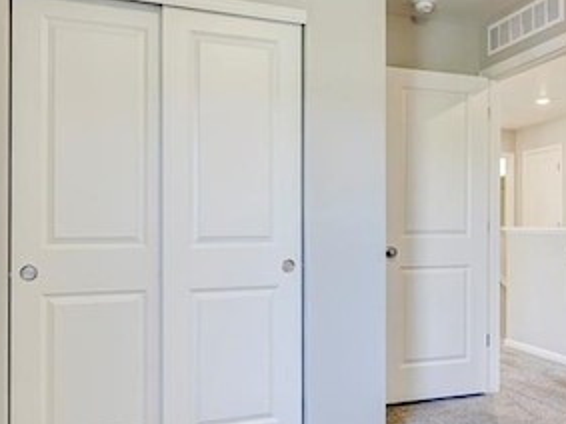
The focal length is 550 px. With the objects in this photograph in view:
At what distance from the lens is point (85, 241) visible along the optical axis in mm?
2283

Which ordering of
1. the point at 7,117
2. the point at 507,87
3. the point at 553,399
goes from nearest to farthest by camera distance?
the point at 7,117 → the point at 553,399 → the point at 507,87

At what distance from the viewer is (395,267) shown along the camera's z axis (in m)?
3.36

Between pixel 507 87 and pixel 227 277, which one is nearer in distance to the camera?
pixel 227 277

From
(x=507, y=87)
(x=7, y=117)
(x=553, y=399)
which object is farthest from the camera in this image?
(x=507, y=87)

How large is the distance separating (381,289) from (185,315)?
0.93 meters

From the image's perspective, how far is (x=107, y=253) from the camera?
7.56ft

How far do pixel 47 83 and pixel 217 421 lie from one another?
1.57 meters

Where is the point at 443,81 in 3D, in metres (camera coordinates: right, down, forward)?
(1.04, -0.83, 3.52)

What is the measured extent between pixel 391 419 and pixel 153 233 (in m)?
1.79

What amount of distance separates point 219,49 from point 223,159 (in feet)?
1.58

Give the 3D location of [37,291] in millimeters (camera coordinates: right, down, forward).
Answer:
(-958, 320, 2213)

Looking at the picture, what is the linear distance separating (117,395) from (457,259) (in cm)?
223

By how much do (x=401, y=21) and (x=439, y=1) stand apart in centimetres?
30

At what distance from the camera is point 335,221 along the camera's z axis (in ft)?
8.33

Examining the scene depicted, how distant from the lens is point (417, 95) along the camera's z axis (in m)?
3.47

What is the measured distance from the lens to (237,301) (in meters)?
2.44

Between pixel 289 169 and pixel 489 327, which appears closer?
pixel 289 169

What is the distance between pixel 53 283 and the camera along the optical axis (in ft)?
7.33

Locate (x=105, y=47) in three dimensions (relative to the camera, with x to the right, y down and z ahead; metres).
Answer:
(-0.72, -0.67, 2.36)

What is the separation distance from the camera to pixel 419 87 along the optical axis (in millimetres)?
3467

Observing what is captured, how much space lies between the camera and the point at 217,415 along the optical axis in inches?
93.9

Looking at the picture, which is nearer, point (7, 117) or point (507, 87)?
point (7, 117)
